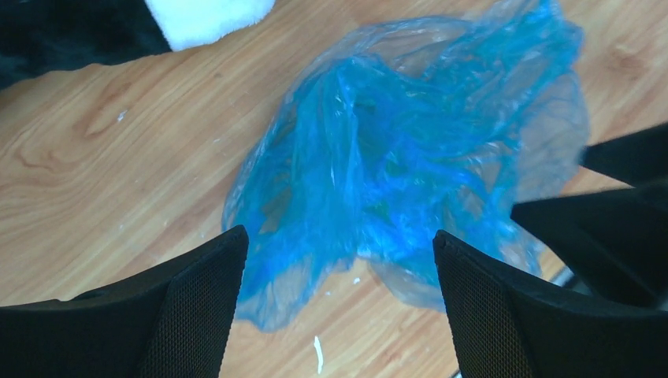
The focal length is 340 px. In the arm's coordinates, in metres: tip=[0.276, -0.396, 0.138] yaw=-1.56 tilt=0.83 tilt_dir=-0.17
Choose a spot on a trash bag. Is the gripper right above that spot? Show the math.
Trash bag: at (428, 131)
Going straight down, the gripper lands at: (310, 204)
Gap right in the picture ≈ 0.077 m
Gap up in the picture ≈ 0.055 m
Picture right, in the arm's axes = (cos(yaw), sin(yaw)) = (cos(-1.56), sin(-1.56)) = (0.011, -1.000)
Picture up, in the arm's axes = (-sin(yaw), cos(yaw)) = (1.000, 0.011)
Move = gap right · picture right + gap up · picture up = 0.077 · (0.011, -1.000) + 0.055 · (1.000, 0.011) = (0.056, -0.076) m
New position = tip + move = (0.276, -0.396) + (0.056, -0.076) = (0.332, -0.472) m
Length of the move = √(0.056² + (-0.076)²) = 0.094 m
Lined up (within 0.02 m)? 0.094 ≥ 0.02, so no
